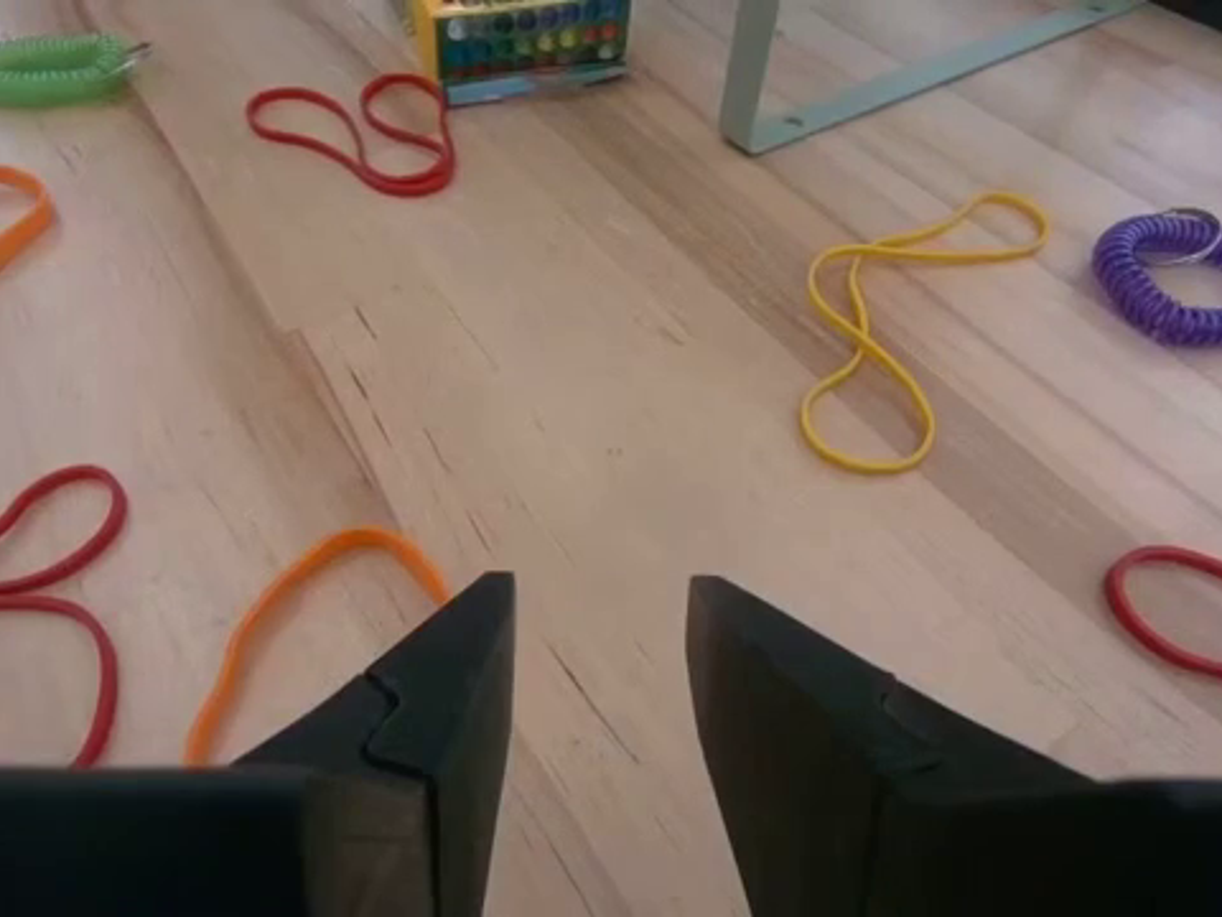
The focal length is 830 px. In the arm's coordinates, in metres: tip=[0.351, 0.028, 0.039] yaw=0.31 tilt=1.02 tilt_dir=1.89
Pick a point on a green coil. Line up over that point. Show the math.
Green coil: at (34, 67)
Going straight down, the gripper lands at: (599, 747)
Offset right in the image ≈ -0.194 m
Offset up in the image ≈ 0.241 m
Image right, in the arm's axes = (cos(yaw), sin(yaw)) = (cos(0.31), sin(0.31)) = (0.952, 0.305)
Image up, in the arm's axes = (-sin(yaw), cos(yaw)) = (-0.305, 0.952)
Move = offset right * image right + offset up * image up = -0.194 * (0.952, 0.305) + 0.241 * (-0.305, 0.952) = (-0.258, 0.170) m
Target = tip + move = (0.351, 0.028) + (-0.258, 0.170) = (0.093, 0.198) m
Length of the move = sqrt((-0.258)^2 + 0.170^2) = 0.309 m
Lined up before moving (within 0.02 m)? 0.309 >= 0.02, so no
